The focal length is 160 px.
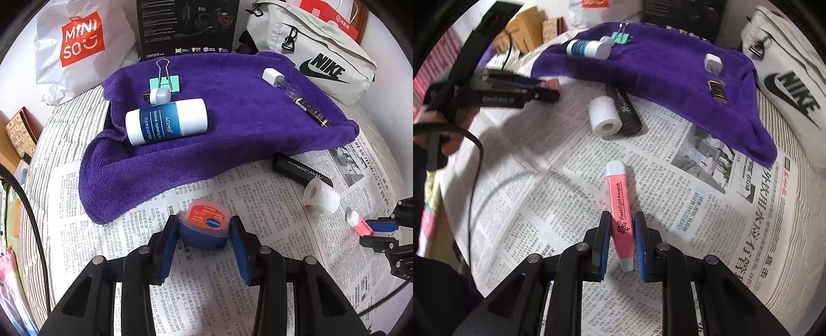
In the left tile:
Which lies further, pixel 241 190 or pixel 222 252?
pixel 241 190

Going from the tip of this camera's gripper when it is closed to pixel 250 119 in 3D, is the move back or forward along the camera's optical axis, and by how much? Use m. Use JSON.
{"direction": "forward", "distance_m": 0.048}

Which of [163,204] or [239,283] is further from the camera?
[163,204]

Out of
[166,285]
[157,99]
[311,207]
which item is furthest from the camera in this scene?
[157,99]

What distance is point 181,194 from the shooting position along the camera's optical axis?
0.137 metres

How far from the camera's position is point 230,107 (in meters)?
0.186

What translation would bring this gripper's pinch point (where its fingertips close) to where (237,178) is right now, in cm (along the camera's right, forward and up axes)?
(3.1, 1.6, 3.5)

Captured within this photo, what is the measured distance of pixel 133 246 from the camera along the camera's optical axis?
0.372 feet

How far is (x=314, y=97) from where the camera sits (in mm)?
206

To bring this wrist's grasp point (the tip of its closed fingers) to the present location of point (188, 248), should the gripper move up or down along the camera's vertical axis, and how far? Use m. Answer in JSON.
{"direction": "down", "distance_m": 0.019}

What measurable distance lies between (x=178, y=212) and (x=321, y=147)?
0.617 ft

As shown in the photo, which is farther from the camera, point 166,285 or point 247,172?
point 247,172

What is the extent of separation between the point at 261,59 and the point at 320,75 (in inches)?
6.13

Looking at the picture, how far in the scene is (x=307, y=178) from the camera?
5.40 inches

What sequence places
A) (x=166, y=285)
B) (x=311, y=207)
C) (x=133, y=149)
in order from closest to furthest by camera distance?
(x=166, y=285) < (x=311, y=207) < (x=133, y=149)

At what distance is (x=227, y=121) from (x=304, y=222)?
0.136 meters

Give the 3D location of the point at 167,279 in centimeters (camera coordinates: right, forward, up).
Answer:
(-2.8, 10.2, -7.7)

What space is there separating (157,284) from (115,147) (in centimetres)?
11.2

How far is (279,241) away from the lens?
0.390 ft

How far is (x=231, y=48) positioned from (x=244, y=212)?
37.4cm

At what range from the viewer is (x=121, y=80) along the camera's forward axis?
0.570 ft

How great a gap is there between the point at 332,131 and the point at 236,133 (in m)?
0.125

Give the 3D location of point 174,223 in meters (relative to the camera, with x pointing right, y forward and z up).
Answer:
(-0.021, 0.107, -0.030)

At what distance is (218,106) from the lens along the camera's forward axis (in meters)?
0.185

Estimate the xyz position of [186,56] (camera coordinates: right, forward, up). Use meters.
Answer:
(-0.030, 0.204, 0.204)

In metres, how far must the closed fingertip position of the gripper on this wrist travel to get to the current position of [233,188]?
0.040

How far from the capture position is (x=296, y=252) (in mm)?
113
